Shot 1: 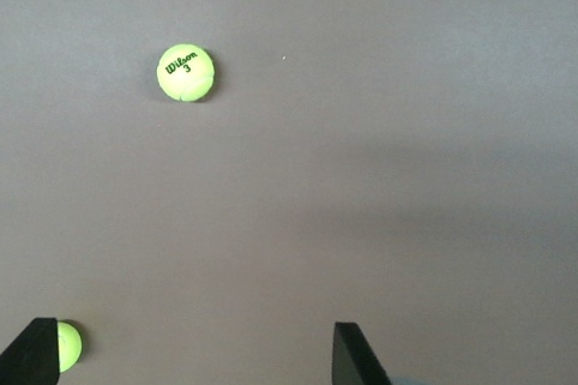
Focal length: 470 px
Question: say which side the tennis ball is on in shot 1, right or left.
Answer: Left

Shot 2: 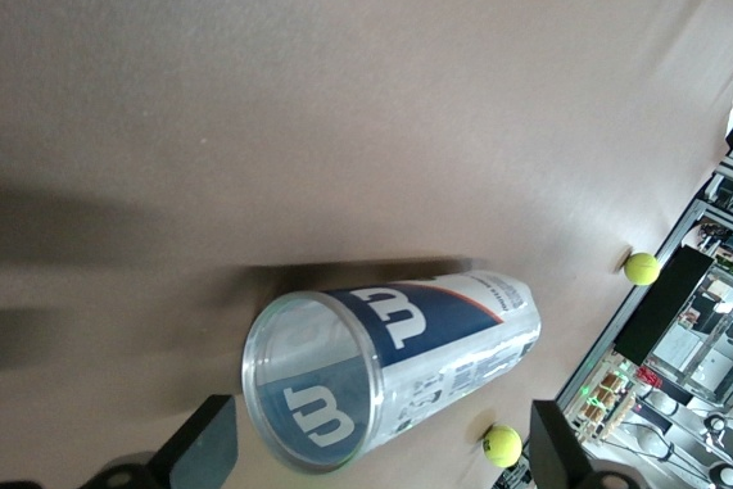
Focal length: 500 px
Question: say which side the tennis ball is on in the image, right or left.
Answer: Right

